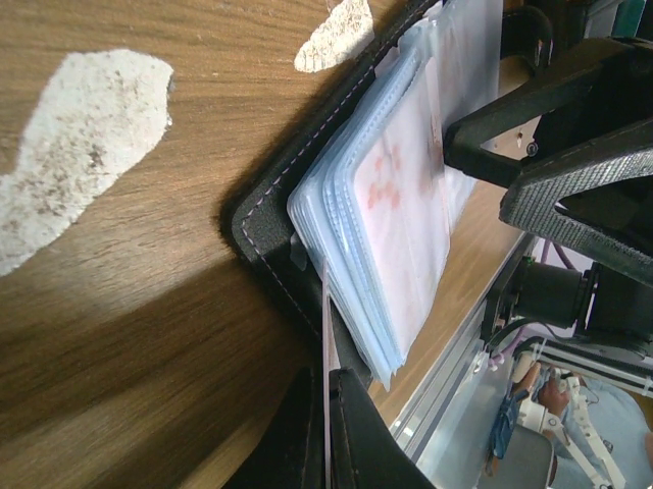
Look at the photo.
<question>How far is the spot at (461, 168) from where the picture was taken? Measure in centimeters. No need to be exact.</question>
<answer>15 centimeters.</answer>
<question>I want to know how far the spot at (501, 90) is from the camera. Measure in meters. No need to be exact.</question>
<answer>0.22 meters.</answer>
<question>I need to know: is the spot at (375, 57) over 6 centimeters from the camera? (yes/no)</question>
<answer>Yes.</answer>
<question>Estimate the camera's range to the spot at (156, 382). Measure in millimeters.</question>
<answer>71 millimeters.</answer>
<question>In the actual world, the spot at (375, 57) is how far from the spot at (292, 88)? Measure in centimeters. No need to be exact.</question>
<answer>3 centimeters.</answer>
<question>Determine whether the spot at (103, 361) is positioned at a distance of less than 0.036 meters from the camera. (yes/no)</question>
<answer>No.</answer>
